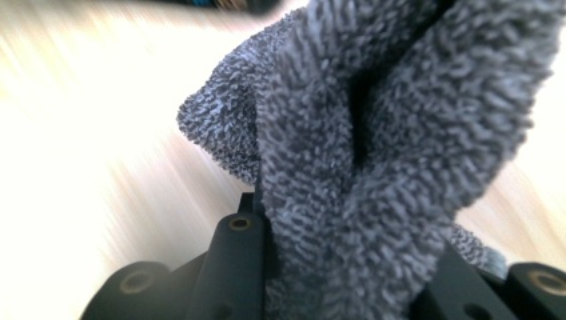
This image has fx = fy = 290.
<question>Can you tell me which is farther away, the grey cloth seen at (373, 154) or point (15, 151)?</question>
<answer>point (15, 151)</answer>
